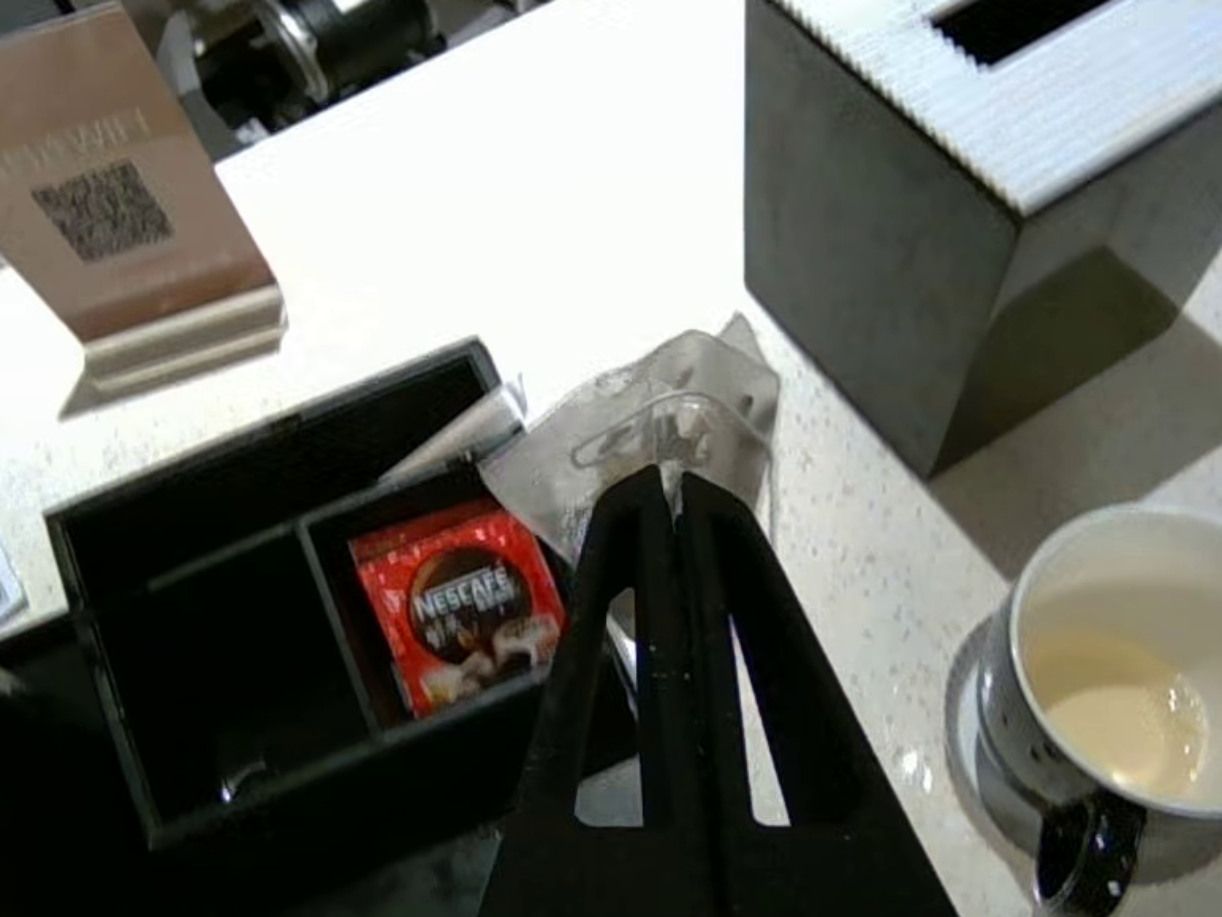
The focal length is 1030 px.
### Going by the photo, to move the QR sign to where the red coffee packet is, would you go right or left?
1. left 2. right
2. right

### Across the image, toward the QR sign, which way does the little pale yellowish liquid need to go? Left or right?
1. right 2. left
2. left

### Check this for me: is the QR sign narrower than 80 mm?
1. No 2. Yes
2. Yes

